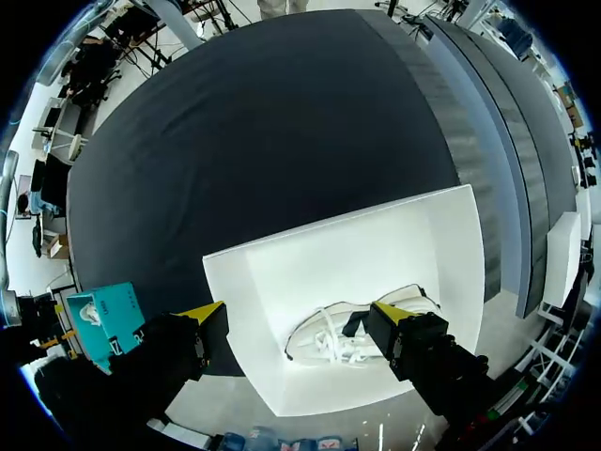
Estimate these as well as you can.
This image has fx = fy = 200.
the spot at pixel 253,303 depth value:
33.1 cm
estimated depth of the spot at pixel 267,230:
36.3 cm
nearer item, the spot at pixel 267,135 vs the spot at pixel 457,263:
the spot at pixel 457,263
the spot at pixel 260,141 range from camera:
35.9 cm
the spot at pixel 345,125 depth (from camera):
34.3 cm
